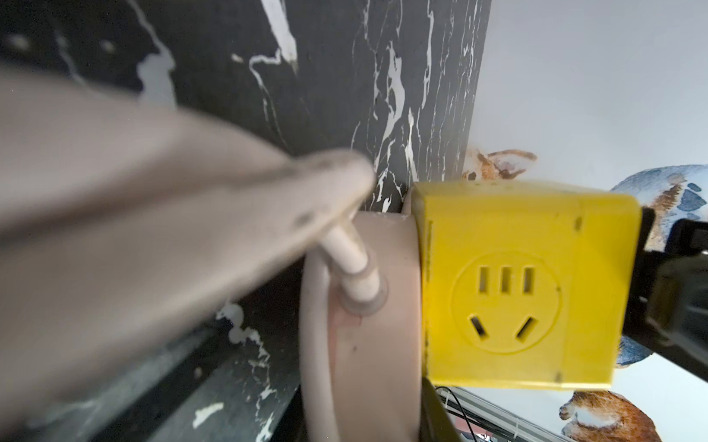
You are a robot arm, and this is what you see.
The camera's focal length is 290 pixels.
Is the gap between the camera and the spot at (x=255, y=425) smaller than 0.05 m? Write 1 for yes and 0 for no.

0

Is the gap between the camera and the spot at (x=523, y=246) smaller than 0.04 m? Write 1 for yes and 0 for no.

0

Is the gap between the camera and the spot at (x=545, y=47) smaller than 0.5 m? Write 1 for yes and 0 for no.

1

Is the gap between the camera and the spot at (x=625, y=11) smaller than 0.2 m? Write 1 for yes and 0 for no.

0

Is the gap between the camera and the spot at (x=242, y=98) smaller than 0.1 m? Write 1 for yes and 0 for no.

1

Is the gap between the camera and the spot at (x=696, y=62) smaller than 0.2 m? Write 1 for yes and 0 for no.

0

